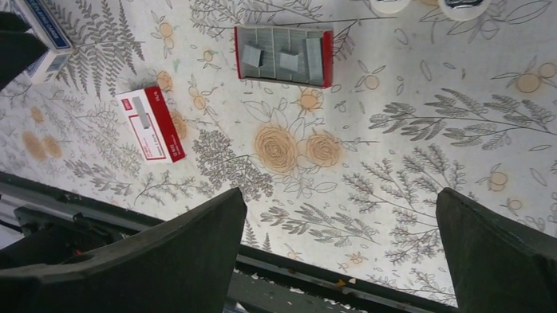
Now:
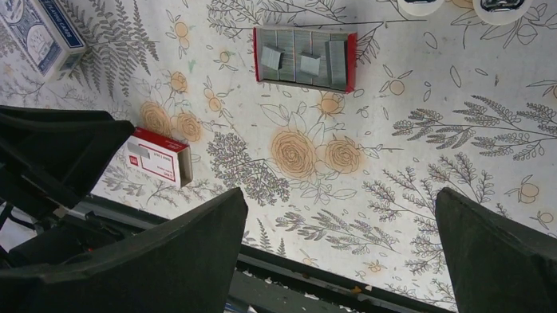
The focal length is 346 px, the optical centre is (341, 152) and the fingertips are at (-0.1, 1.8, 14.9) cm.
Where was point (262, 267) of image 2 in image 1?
[248, 263]
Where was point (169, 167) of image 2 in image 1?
[156, 166]
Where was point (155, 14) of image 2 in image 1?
[140, 15]
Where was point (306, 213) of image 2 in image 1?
[289, 208]
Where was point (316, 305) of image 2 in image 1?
[301, 299]
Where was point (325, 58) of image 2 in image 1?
[303, 55]
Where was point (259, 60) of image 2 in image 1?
[241, 58]
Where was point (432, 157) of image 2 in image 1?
[407, 149]
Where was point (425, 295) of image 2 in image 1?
[405, 284]
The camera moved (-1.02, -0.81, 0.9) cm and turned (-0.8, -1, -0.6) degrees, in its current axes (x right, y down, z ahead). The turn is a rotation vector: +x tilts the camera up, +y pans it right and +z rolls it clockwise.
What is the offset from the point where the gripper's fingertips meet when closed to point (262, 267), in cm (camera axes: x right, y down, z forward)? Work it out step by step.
In image 1: (248, 263)
Lens distortion: small
Corrected for the turn = (248, 263) rotated by (0.8, 1, 0.6) degrees = (254, 256)
Shift in y = 256 - 267 = -11 px
Pixels from centre = 256 - 152 = 104 px
Depth = (focal length * move down - pixels from centre * move ahead) / shift = (346 * (-0.81) - 104 * 0.9) / (-11) = (-280.26 - 93.6) / (-11) = -373.86 / (-11) = 34.0 cm
Right of the camera = (x - centre x) * depth / focal length = (262 - 341) * 34.0 / 346 = -7.8 cm
Down from the camera = (y - centre y) * depth / focal length = (267 - 152) * 34.0 / 346 = 11.3 cm
From the fingertips = (right, down, depth) - fingertips = (-7.8, 11.3, 34.0) - (-0.1, 1.8, 14.9) = (-7.7, 9.5, 19.1) cm
Between the fingers? no
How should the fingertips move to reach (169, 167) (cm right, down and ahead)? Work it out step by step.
In image 1: (156, 166)
Lens distortion: small
Corrected for the turn = (156, 166) rotated by (0.8, 1, 0.6) degrees = (164, 159)
Shift in y = 159 - 167 = -8 px, too small to triangulate
Estimated depth: about 31.3 cm
Right of the camera = (x - centre x) * depth / focal length = (169 - 341) * 31.3 / 346 = -15.6 cm
Down from the camera = (y - centre y) * depth / focal length = (167 - 152) * 31.3 / 346 = 1.4 cm
From the fingertips = (right, down, depth) - fingertips = (-15.6, 1.4, 31.3) - (-0.1, 1.8, 14.9) = (-15.5, -0.4, 16.4) cm
Between the fingers? no
